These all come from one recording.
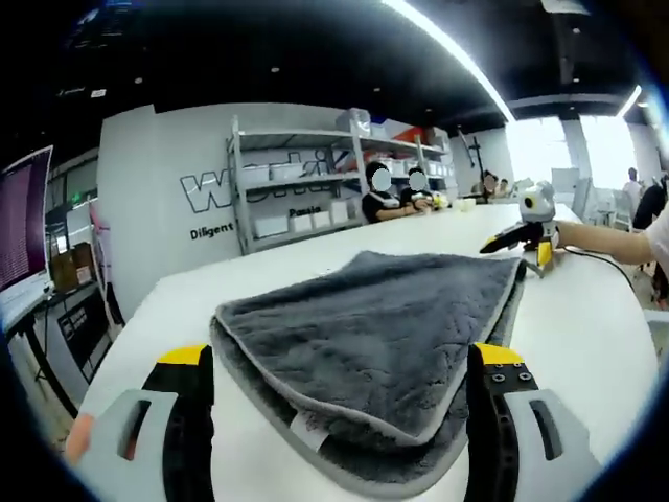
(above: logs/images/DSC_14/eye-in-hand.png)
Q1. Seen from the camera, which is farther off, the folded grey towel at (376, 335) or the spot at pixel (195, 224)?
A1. The spot at pixel (195, 224) is more distant.

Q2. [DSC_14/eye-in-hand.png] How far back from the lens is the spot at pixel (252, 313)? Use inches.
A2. Around 10.8 inches.

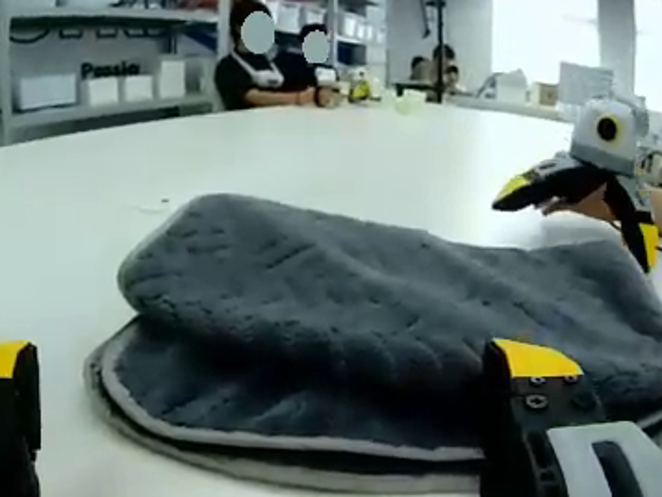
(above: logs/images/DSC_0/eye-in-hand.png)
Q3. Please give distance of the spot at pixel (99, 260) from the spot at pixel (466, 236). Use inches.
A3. 13.5 inches or so.

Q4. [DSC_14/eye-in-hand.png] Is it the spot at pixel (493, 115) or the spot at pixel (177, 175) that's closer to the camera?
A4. The spot at pixel (177, 175), it seems.

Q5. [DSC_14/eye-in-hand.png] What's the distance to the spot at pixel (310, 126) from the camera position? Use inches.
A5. Somewhere near 112.3 inches.

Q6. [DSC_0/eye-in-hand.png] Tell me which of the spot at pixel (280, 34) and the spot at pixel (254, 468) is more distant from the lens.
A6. My answer is the spot at pixel (280, 34).

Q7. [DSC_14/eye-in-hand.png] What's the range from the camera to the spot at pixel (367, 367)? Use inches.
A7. Depth: 5.7 inches.

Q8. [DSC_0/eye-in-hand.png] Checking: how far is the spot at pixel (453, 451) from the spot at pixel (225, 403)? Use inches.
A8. Around 3.8 inches, point to point.

